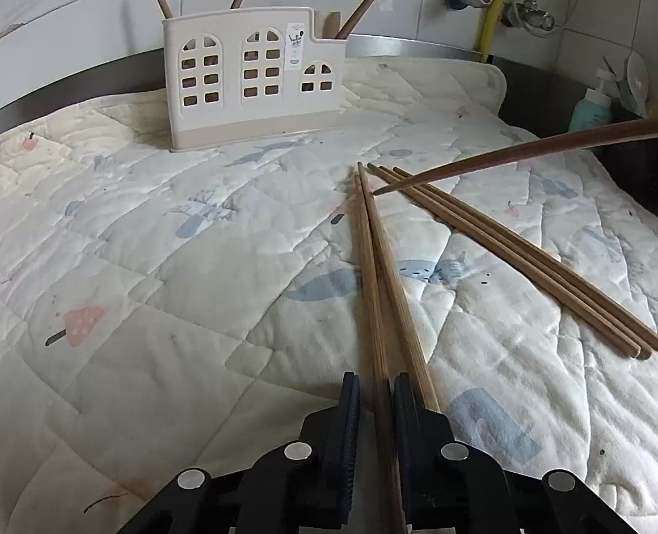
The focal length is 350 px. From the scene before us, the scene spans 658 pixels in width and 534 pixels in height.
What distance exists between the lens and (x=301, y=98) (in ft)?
1.13

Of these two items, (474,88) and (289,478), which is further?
(474,88)

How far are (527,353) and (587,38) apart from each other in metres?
0.67

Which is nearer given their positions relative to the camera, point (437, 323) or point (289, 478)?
point (289, 478)

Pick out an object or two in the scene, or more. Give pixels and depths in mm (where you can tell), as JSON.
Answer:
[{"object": "lifted chopstick", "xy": [517, 155]}, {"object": "brown chopstick", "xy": [372, 291], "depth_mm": 162}, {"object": "white utensil holder", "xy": [253, 78], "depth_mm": 309}, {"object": "quilted mat", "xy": [148, 296], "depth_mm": 161}]

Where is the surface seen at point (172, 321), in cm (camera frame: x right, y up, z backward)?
(-7.3, -2.3, -15.0)

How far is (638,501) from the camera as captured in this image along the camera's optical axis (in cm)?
7.0

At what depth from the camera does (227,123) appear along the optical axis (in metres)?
0.33

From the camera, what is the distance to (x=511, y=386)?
12.2cm

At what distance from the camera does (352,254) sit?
0.19 metres

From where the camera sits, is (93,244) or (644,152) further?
(644,152)

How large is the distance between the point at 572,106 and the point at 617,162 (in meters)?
0.18

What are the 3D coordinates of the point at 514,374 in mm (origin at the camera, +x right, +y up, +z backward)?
(77, -45, -127)

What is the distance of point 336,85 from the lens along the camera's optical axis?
354 mm

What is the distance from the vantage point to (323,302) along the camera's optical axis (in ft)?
0.53

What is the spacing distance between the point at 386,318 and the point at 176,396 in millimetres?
95

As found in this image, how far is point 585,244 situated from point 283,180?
234 millimetres

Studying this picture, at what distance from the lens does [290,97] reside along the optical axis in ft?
1.11
